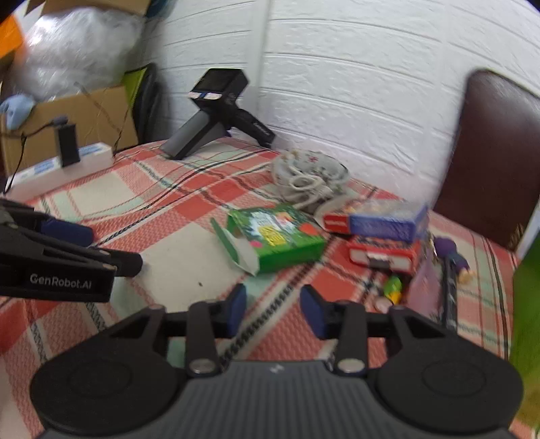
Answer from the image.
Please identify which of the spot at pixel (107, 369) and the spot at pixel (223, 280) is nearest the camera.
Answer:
spot at pixel (107, 369)
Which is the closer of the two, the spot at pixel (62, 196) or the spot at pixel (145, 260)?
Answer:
spot at pixel (145, 260)
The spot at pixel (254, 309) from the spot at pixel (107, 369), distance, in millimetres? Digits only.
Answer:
109
